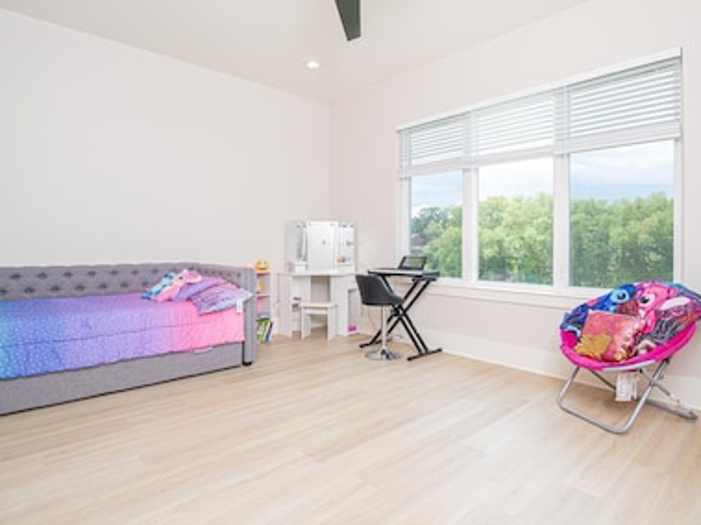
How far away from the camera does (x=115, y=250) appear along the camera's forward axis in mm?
4043

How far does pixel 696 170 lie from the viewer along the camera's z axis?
2.36 m

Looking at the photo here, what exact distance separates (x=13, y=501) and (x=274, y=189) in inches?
145

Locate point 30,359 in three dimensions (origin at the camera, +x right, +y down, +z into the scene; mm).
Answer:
(-1957, 585, 2744)

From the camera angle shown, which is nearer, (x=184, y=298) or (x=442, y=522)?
(x=442, y=522)

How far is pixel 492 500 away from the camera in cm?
170

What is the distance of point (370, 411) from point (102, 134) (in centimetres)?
349

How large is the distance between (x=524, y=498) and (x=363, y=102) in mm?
4316

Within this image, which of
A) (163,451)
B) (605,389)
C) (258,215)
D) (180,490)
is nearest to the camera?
(180,490)

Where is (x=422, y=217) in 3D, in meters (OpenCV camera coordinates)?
(0.83, -0.51, 4.30)

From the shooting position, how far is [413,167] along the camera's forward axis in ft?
14.1

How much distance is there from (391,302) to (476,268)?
96 centimetres

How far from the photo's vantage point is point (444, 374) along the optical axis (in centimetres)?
327

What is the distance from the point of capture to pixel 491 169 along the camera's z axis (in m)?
3.66

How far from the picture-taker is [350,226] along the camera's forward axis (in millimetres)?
4830

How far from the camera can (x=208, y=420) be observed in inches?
101

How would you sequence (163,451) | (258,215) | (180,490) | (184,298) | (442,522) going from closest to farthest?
(442,522) → (180,490) → (163,451) → (184,298) → (258,215)

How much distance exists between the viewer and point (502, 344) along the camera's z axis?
3467 millimetres

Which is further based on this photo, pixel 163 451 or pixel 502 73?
pixel 502 73

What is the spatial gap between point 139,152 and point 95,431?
2.67 metres

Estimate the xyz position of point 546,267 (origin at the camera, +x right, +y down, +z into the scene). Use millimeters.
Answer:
(1671, 28, 3237)

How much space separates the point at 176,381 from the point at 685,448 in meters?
3.34
